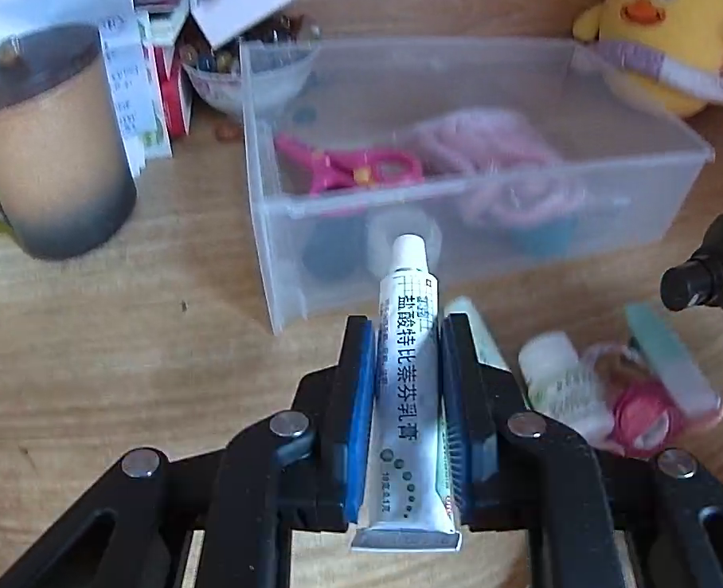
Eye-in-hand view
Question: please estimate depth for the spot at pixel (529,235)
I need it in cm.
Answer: 23.7

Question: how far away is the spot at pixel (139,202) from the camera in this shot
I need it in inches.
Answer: 11.5

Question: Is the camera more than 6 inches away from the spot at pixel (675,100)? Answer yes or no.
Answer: Yes

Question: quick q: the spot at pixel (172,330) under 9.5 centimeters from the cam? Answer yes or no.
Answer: No

